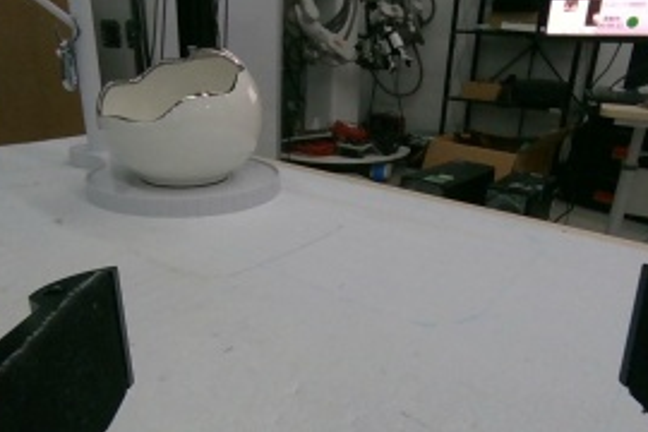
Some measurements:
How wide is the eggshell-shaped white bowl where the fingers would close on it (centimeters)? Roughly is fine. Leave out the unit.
12
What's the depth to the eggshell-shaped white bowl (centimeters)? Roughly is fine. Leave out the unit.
38
